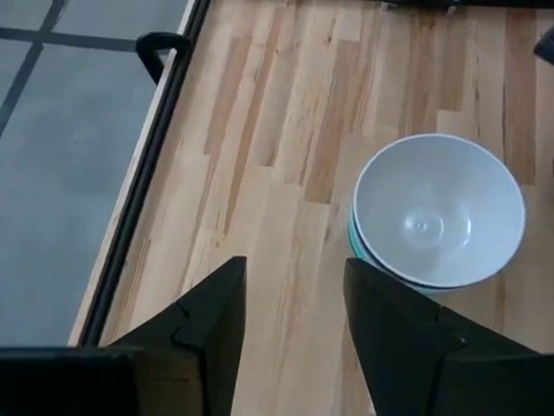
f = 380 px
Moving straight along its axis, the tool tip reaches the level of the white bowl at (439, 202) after 268 mm.
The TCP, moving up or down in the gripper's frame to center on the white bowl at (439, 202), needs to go 67 mm down.
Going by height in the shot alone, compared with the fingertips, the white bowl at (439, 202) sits higher.
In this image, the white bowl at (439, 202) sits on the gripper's right.
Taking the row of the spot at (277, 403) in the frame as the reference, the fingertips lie above it.
